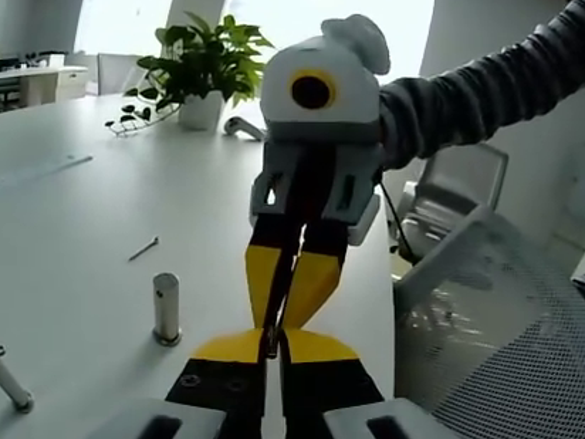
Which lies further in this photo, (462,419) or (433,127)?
(433,127)

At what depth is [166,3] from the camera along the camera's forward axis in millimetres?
2403

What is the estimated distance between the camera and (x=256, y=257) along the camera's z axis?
0.164 metres

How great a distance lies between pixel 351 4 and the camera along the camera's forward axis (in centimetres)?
202.9

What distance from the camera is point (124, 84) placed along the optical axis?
144.1 cm

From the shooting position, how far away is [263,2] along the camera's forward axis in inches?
85.75

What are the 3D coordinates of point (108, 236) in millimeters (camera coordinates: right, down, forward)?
(-221, 24, 315)

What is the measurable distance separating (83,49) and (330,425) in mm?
4566

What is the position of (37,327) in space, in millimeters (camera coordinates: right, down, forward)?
(-214, 99, 176)

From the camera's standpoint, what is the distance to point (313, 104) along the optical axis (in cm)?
16.6

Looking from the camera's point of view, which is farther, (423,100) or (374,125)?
(423,100)

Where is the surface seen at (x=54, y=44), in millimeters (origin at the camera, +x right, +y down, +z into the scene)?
(-3509, -2567, 2849)

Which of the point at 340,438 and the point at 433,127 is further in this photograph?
the point at 433,127

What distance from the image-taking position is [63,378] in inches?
6.00

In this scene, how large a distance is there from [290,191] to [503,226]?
27.5 cm

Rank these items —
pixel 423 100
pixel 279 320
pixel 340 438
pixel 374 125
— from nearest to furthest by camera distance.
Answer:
1. pixel 340 438
2. pixel 279 320
3. pixel 374 125
4. pixel 423 100

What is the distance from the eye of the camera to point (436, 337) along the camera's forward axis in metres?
0.291

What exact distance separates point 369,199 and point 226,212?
312mm

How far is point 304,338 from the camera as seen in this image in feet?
0.352

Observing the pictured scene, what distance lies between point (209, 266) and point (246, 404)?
10.81 inches

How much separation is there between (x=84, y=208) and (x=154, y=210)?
0.343 feet

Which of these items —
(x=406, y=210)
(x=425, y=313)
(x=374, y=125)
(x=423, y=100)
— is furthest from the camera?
(x=406, y=210)

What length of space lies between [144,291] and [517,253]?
0.397m
